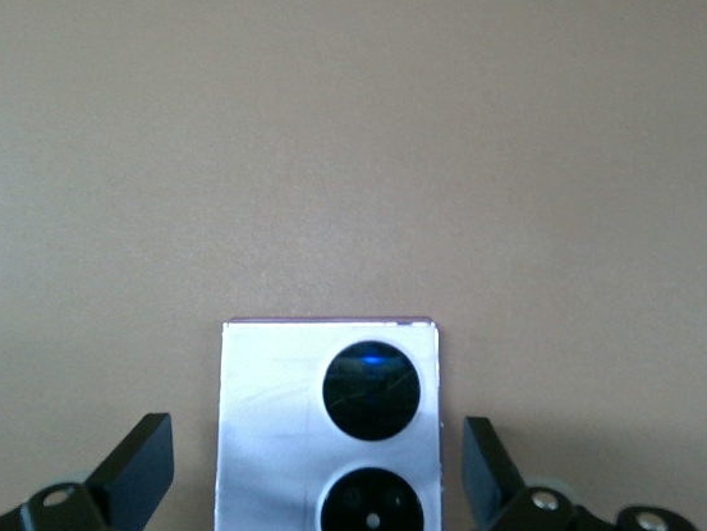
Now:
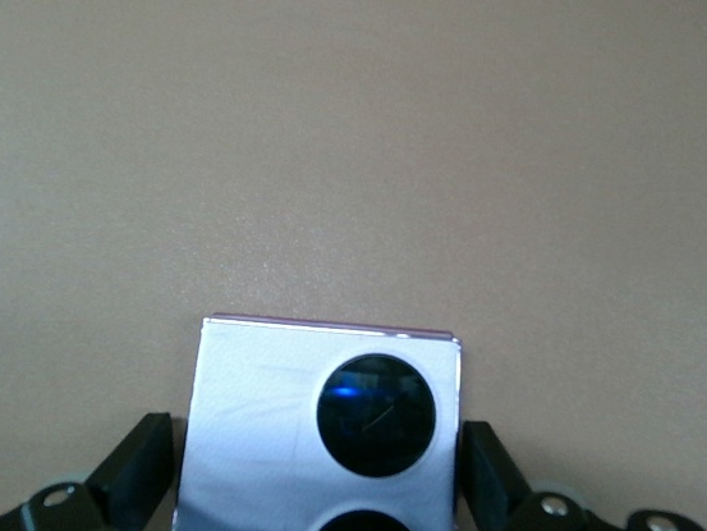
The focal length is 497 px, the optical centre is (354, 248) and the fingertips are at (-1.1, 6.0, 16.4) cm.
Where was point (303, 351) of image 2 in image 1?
[307, 343]
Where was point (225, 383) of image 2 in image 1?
[246, 375]
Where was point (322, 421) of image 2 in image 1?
[327, 399]
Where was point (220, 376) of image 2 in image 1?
[241, 370]
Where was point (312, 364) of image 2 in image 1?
[315, 353]
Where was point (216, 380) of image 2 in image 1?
[239, 374]
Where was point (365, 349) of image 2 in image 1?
[357, 338]
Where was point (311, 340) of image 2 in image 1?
[313, 334]
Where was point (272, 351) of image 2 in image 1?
[282, 346]
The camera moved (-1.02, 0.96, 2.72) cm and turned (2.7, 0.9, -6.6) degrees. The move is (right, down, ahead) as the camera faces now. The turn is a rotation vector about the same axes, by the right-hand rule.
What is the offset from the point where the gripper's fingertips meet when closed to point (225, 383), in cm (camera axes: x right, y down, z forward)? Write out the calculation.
In image 1: (246, 375)
Lens distortion: small
Without the rotation = (246, 375) rotated by (-2.7, -0.9, 6.6) degrees = (221, 387)
Disparity in x = 221 - 225 = -4 px, too small to triangulate
Estimated depth ≈ 14.4 cm
Right of the camera = (x - centre x) · depth / focal length = (225 - 354) · 14.4 / 497 = -3.7 cm
Down from the camera = (y - centre y) · depth / focal length = (383 - 248) · 14.4 / 497 = 3.9 cm
Offset = (right, down, depth) - fingertips = (-3.7, 3.9, 14.4) - (-1.1, 6.0, 16.4) = (-2.6, -2.1, -2.0) cm
Would closing now pinch that exact spot? no
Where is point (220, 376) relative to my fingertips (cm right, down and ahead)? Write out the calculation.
In image 1: (241, 370)
Lens distortion: small
Without the rotation = (241, 370) rotated by (-2.7, -0.9, 6.6) degrees = (216, 381)
Disparity in y = 381 - 376 = 5 px, too small to triangulate
Estimated depth ≈ 14.5 cm
Right of the camera = (x - centre x) · depth / focal length = (220 - 354) · 14.5 / 497 = -3.9 cm
Down from the camera = (y - centre y) · depth / focal length = (376 - 248) · 14.5 / 497 = 3.7 cm
Offset = (right, down, depth) - fingertips = (-3.9, 3.7, 14.5) - (-1.1, 6.0, 16.4) = (-2.8, -2.3, -1.9) cm
Would closing now pinch that exact spot? no
